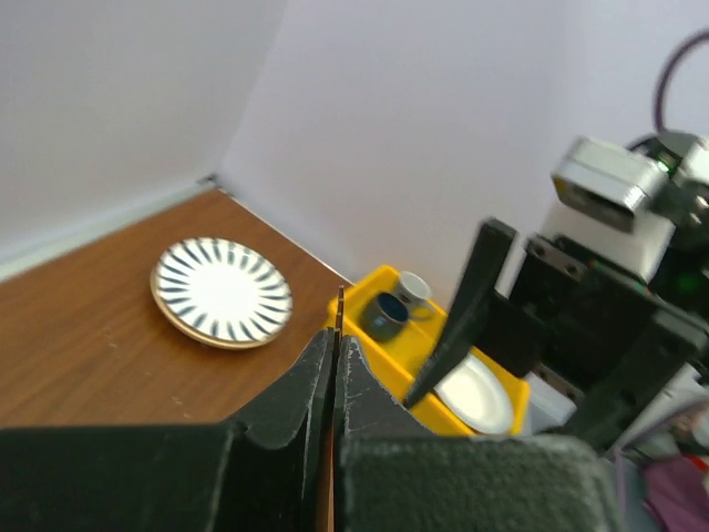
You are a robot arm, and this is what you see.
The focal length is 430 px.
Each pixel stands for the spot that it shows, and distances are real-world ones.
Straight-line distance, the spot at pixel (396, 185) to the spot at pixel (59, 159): 54.2 centimeters.
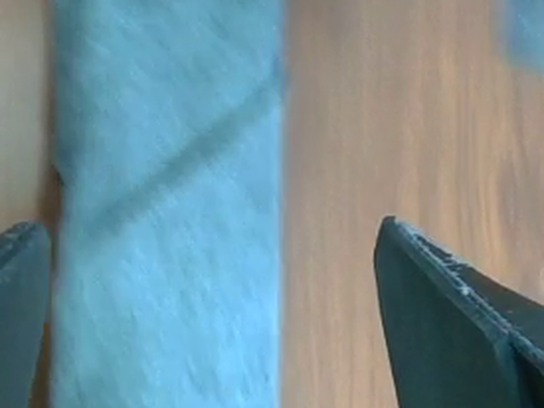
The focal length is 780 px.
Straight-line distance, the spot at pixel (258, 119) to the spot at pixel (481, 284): 16.3 centimeters.
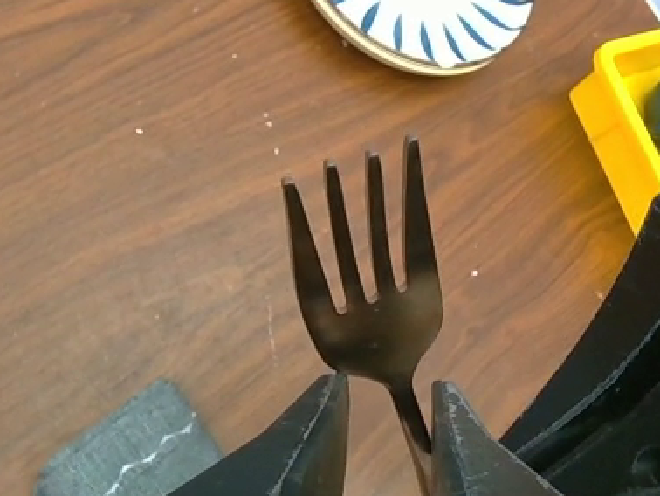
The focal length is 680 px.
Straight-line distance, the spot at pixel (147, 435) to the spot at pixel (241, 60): 25.5 centimeters.
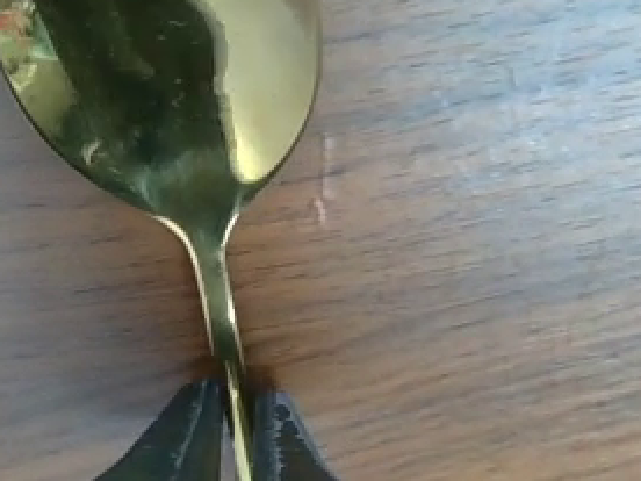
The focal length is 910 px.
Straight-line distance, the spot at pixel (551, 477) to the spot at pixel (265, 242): 7.0 centimeters.
